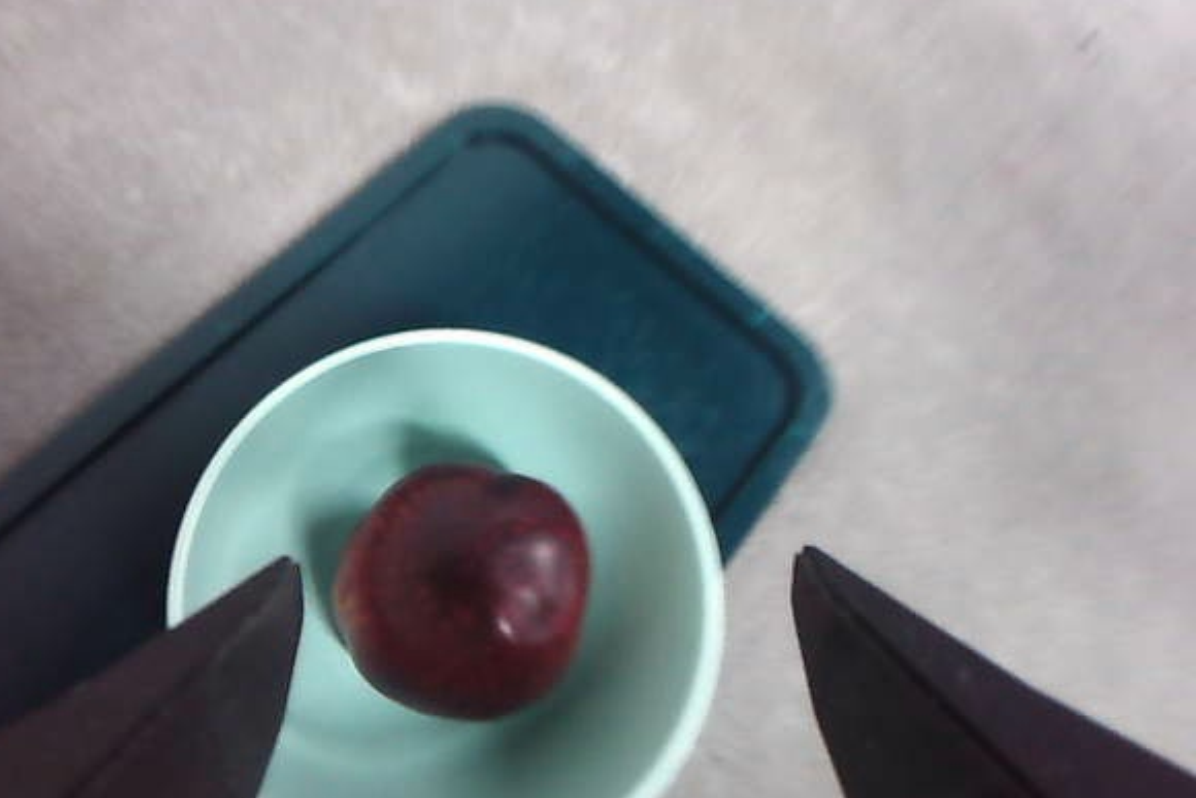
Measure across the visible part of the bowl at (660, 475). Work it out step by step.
True size ≈ 12.5 cm
Edges: (168, 588), (722, 588)
Apparent size = 722 − 168 = 554 px
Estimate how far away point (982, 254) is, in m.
0.365
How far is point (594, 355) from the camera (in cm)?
30.6
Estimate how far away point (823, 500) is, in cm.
30.8
